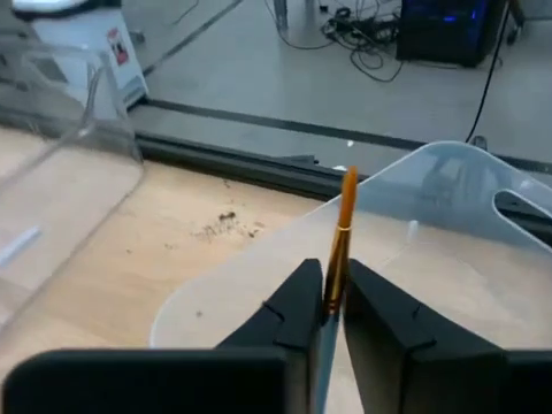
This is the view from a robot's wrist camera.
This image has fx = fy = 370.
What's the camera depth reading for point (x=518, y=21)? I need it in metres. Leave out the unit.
2.00
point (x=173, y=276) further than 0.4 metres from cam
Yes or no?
No
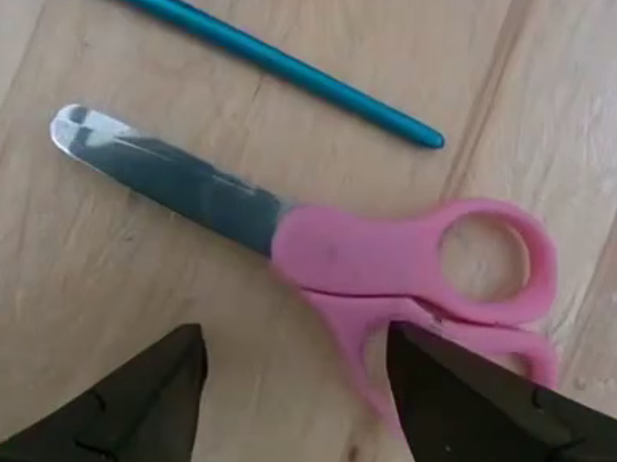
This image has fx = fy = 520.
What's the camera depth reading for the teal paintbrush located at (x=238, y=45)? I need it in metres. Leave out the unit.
0.10
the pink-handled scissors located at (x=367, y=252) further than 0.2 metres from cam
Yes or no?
No
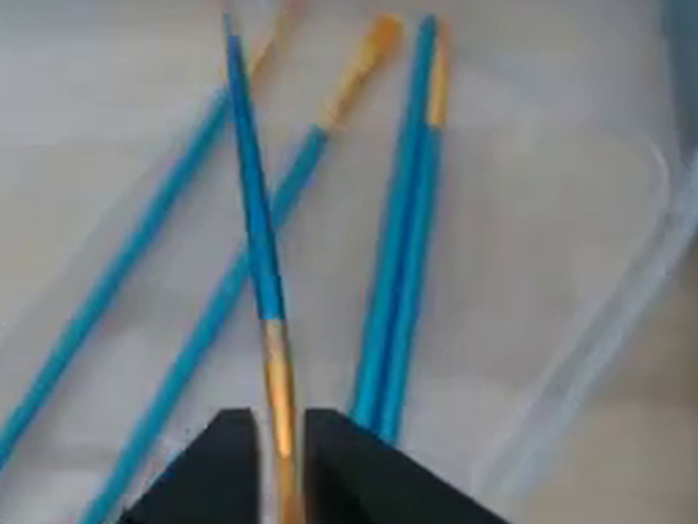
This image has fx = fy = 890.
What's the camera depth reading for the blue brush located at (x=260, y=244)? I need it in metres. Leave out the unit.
0.23
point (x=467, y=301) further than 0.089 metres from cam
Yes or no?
Yes
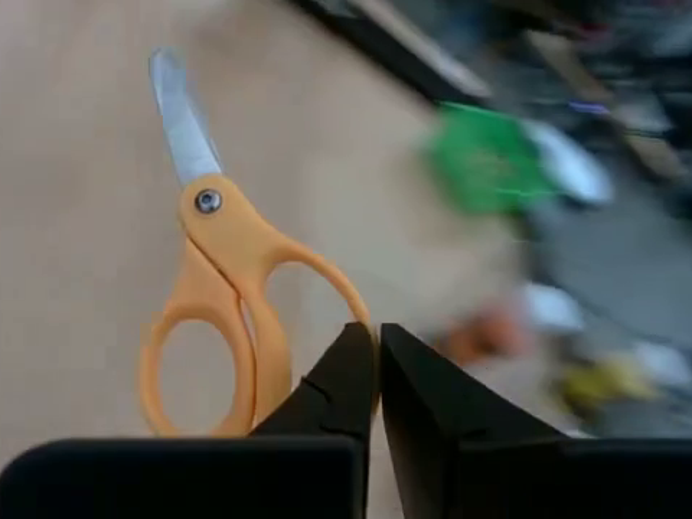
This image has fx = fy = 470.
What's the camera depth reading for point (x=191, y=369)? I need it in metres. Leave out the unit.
0.22
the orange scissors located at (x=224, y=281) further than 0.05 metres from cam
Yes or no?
Yes
